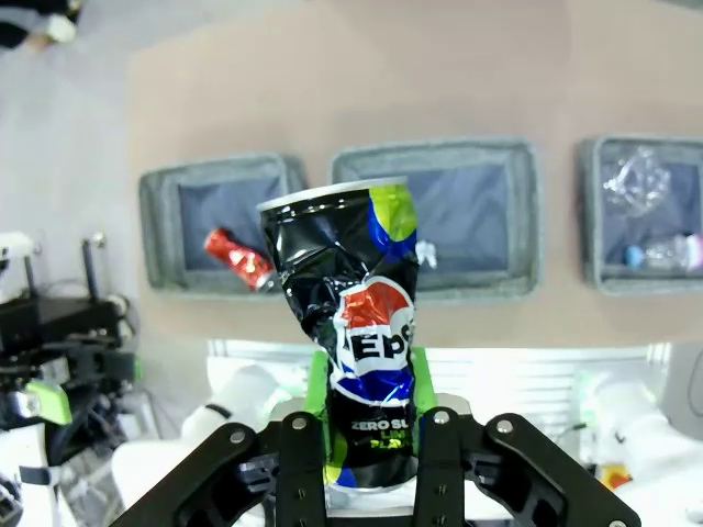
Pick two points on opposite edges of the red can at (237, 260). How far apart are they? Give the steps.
Physical span ~ 4.6 cm
Opposite edges: (231, 268), (249, 247)
Apparent span = sqrt((249 - 231)**2 + (268 - 247)**2) = 28 px
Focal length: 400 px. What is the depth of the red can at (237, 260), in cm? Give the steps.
Distance = focal length * physical span / apparent span = 400 * 4.6 / 28 = 65.7 cm
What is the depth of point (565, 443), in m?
0.741
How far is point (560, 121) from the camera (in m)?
0.522
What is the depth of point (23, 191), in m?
2.010
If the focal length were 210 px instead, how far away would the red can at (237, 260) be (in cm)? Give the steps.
Distance = focal length * physical span / apparent span = 210 * 4.6 / 28 = 34.5 cm
